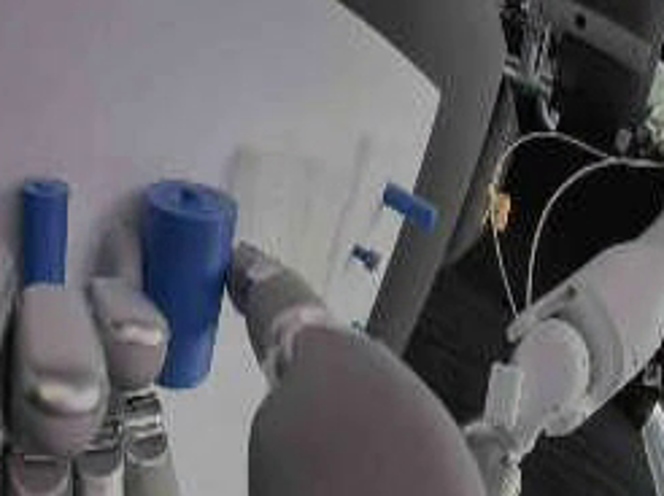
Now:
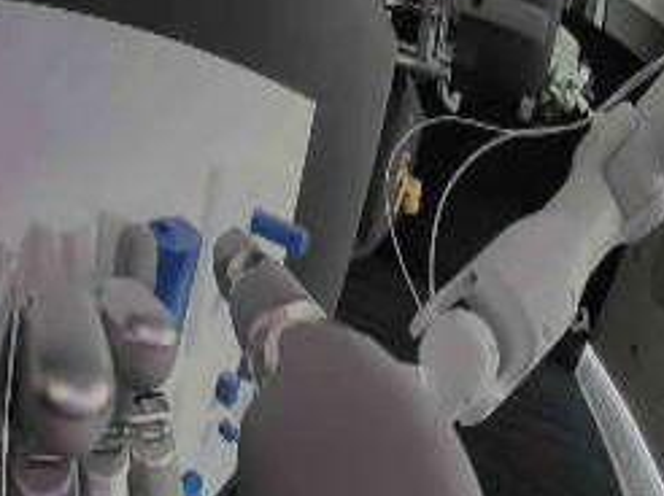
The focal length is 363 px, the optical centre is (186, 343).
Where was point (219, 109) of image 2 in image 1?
[375, 80]
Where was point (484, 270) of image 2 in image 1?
[581, 287]
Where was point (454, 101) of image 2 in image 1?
[553, 120]
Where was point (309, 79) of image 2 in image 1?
[435, 66]
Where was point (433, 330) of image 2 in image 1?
[531, 336]
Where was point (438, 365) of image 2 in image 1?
[532, 370]
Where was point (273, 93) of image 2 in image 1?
[408, 72]
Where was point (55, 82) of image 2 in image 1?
[271, 17]
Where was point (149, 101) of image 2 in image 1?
[331, 57]
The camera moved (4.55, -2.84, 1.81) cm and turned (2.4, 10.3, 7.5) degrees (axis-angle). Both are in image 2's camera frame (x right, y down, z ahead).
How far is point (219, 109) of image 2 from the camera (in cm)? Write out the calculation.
Match in image 1: (375, 80)
Lens distortion: too large to triangulate
Estimated depth ≈ 19.0 cm
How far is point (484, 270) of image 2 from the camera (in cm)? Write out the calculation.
Match in image 1: (581, 287)
Lens distortion: too large to triangulate
Estimated depth ≈ 27.6 cm
